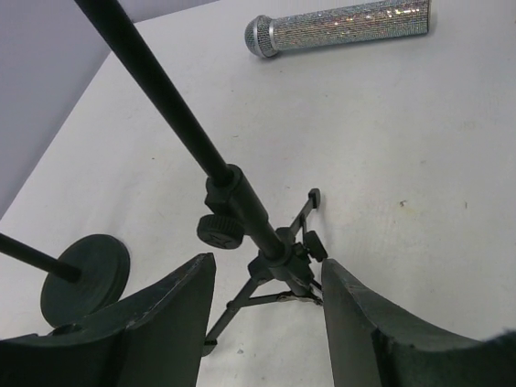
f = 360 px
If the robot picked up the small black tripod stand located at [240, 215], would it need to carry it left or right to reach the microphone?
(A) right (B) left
A
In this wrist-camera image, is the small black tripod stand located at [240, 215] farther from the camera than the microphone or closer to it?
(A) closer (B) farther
A
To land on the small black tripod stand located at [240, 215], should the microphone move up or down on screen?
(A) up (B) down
B
